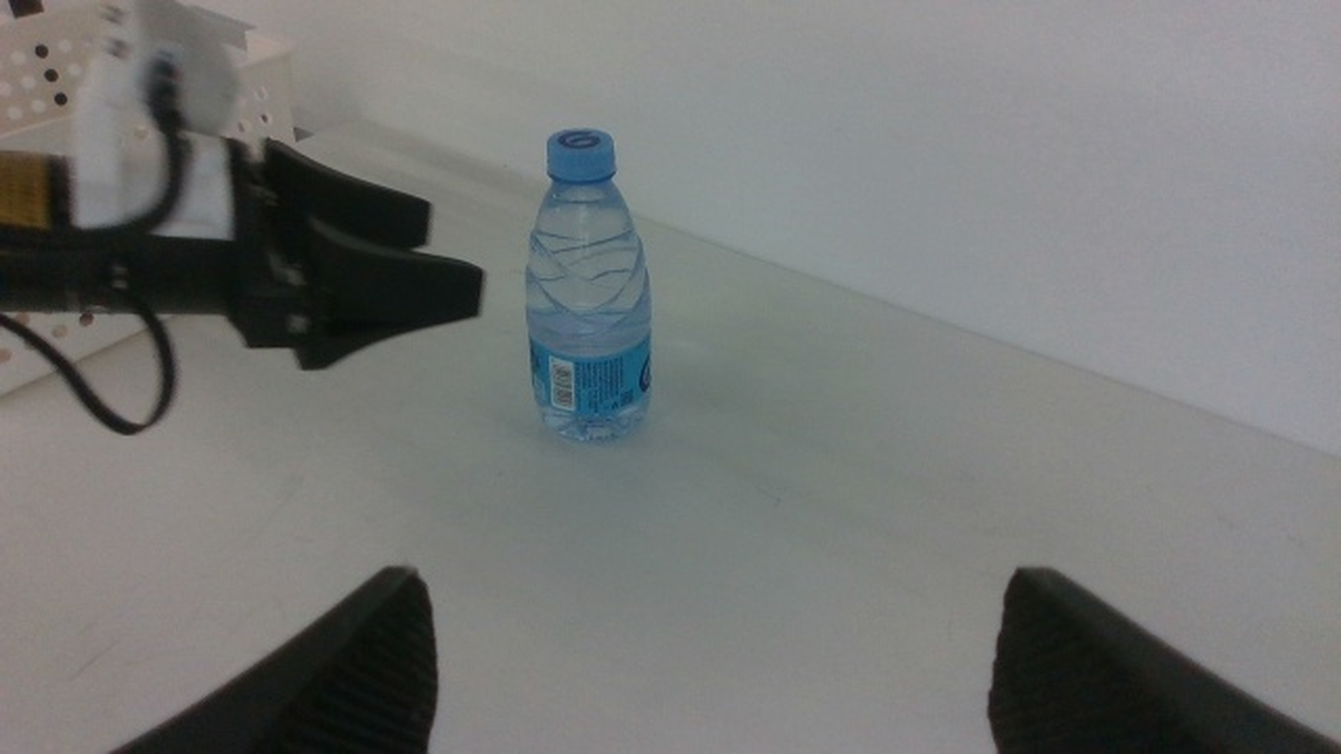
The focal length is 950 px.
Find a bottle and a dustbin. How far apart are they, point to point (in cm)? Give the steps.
Bottle: at (589, 296), depth ≈ 45.9 cm
Dustbin: at (42, 89), depth ≈ 64.1 cm
Gap in the image plane ≈ 41.5 cm
Depth gap = 64.1 − 45.9 = 18.2 cm
Distance = √(gap in the image plane² + depth gap²) = √(41.5² + 18.2²) = 45.3 cm
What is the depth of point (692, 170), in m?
0.709
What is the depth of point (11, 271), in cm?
31.2
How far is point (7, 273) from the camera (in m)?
0.311
